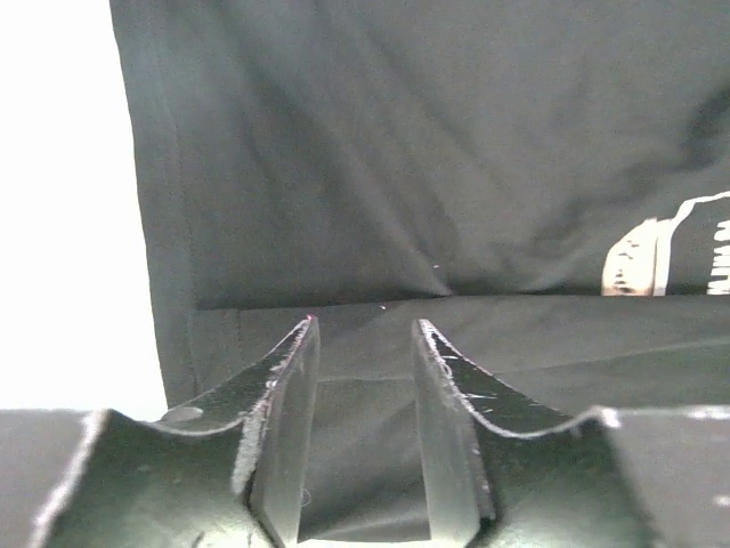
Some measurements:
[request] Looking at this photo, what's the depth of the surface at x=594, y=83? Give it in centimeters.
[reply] roughly 19.0 centimeters
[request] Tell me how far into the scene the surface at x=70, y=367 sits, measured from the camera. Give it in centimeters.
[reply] roughly 20.7 centimeters
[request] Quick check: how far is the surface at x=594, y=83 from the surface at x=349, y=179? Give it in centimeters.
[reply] roughly 11.4 centimeters
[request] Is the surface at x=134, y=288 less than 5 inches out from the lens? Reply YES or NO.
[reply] NO
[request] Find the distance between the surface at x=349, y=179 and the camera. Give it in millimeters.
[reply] roughly 193 millimeters
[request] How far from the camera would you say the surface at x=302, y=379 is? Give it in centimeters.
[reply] roughly 11.3 centimeters
